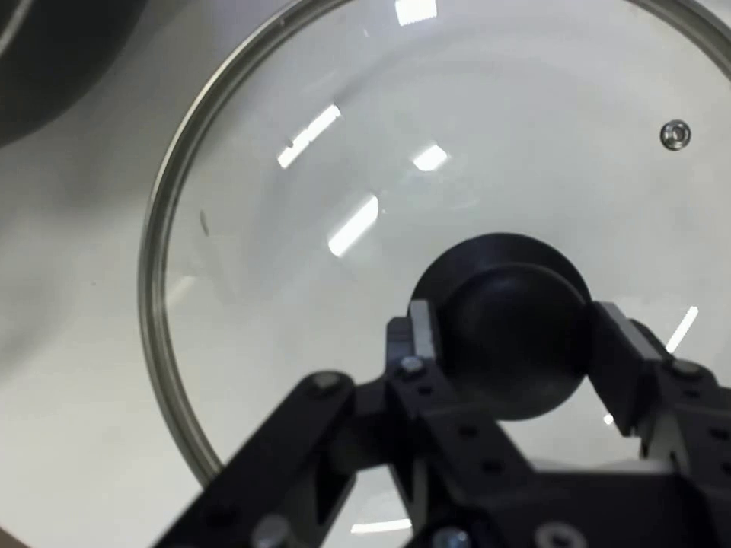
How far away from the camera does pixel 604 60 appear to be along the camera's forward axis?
0.818 feet

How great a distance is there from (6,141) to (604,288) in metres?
0.264

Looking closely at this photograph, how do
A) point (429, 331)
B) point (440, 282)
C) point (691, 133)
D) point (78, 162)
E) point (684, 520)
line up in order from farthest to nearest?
point (78, 162) → point (691, 133) → point (440, 282) → point (429, 331) → point (684, 520)

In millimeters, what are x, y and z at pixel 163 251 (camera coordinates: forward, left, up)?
(216, 75, 8)

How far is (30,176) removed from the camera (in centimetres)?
28.2

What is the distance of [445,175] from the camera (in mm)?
266

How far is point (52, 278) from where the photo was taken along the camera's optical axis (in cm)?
29.4

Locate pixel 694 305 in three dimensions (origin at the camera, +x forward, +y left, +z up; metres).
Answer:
(0.276, -0.170, -0.016)

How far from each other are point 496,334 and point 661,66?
0.578 ft

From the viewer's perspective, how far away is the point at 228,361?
295 mm

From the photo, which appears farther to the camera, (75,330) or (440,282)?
(75,330)

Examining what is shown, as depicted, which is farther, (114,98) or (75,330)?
(75,330)

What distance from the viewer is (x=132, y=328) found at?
0.985ft

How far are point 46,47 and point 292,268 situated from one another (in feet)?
0.449

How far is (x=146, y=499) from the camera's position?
32.7cm

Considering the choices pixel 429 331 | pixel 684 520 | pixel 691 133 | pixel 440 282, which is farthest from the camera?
pixel 691 133

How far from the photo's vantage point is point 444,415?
0.330 feet

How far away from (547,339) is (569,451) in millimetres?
167

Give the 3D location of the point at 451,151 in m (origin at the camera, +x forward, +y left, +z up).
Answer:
(0.263, -0.041, 0.059)

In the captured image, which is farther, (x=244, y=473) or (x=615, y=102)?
(x=615, y=102)

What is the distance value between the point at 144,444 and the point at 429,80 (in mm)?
245

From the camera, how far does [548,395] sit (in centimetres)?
15.7
